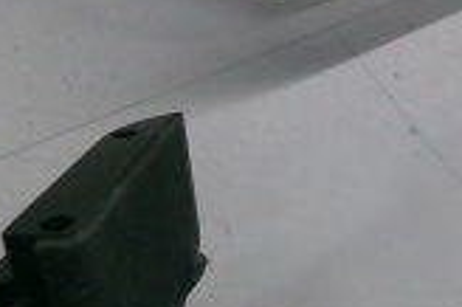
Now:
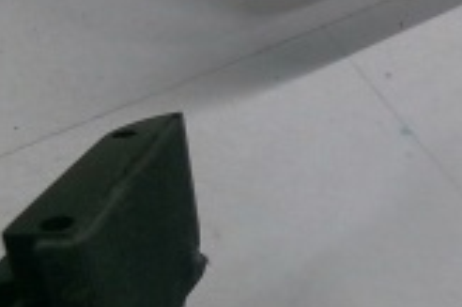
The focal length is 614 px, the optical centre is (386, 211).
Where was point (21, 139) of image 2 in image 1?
[36, 135]
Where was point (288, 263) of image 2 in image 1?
[298, 259]
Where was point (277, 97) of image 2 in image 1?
[287, 95]
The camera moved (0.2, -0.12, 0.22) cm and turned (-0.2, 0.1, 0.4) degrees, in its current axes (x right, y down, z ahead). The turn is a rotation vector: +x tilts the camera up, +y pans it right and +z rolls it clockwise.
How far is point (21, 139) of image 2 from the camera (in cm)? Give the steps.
Match in image 1: (36, 135)
Lens distortion: small
With the camera's turn undone = (36, 135) rotated by (0.2, -0.1, -0.4) degrees = (34, 135)
Disparity in x = 34 - 21 = 13 px
Pixels from centre = 34 - 386 = -352 px
Depth = (focal length · move right - pixels from centre · move ahead) / disparity = (614 · 0.2 - (-352) · 0.22) / 13 = (122.8 - (-77.44)) / 13 = 200.24 / 13 = 15.4 cm
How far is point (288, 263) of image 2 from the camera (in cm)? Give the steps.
Match in image 1: (298, 259)
Lens distortion: small
With the camera's turn undone = (298, 259) rotated by (0.2, -0.1, -0.4) degrees = (297, 257)
Disparity in x = 297 - 288 = 9 px, too small to triangulate
Estimated depth ≈ 14.8 cm
